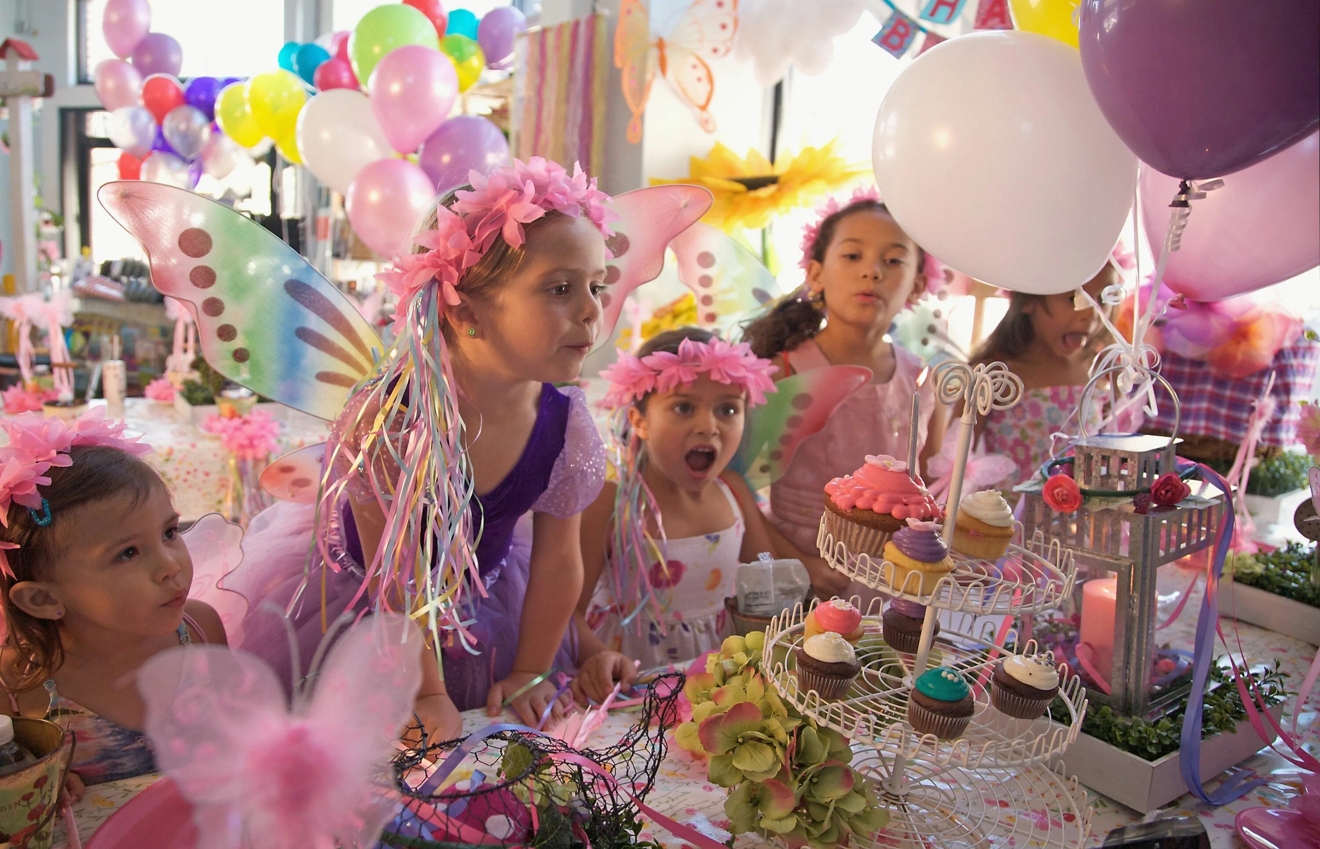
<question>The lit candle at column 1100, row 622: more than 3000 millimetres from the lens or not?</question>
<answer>No.</answer>
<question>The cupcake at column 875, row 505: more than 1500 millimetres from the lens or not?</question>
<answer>No.</answer>
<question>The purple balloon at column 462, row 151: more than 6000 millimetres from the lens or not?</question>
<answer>No.</answer>
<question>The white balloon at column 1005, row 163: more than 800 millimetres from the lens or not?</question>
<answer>Yes.</answer>
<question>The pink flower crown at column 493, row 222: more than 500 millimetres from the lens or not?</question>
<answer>Yes.</answer>
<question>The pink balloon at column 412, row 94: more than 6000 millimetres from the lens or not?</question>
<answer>No.</answer>
